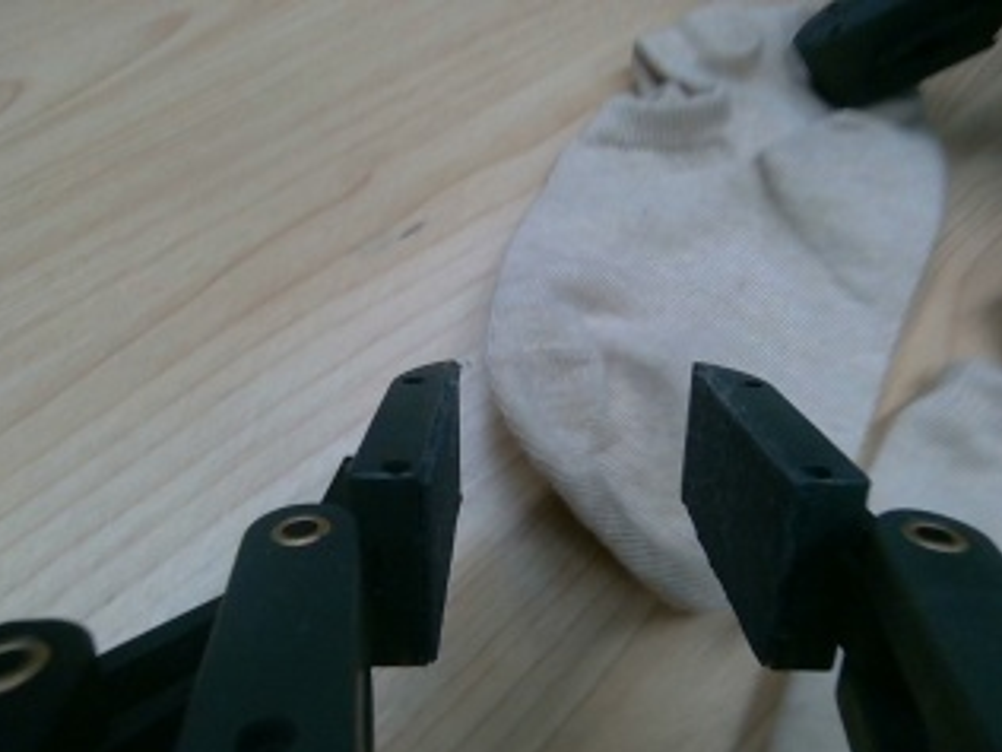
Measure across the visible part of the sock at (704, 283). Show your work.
Physical size ≈ 8.7 cm
Opposite edges: (550, 178), (873, 397)
Apparent size = √((873 − 550)² + (397 − 178)²) = 390 px
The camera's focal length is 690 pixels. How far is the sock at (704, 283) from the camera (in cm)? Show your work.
Distance from the camera = focal length × physical size / apparent size = 690 × 8.7 / 390 = 15.4 cm
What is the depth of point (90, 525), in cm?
12.4
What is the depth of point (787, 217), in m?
0.161
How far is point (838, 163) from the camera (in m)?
0.165
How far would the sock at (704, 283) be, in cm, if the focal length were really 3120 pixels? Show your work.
Distance from the camera = focal length × physical size / apparent size = 3120 × 8.7 / 390 = 69.6 cm
